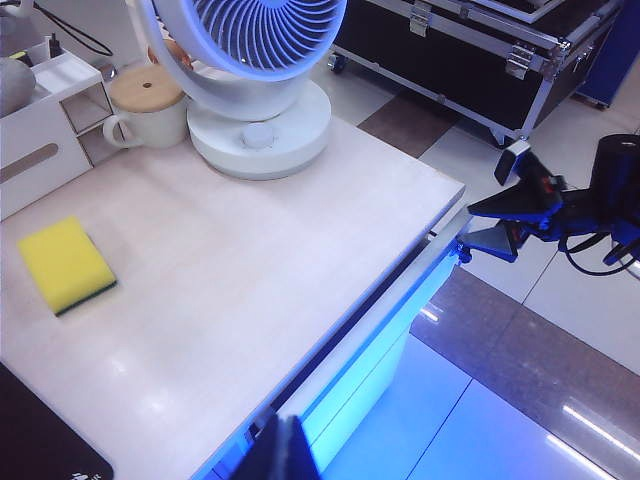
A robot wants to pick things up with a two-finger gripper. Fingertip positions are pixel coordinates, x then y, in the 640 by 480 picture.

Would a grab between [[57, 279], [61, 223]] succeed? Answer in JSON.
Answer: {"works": false, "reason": "finger_hits_object"}

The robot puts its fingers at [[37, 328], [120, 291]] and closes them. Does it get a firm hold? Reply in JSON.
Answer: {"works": false, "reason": "misses"}

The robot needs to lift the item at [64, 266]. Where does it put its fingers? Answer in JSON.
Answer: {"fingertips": [[29, 288], [107, 249]]}

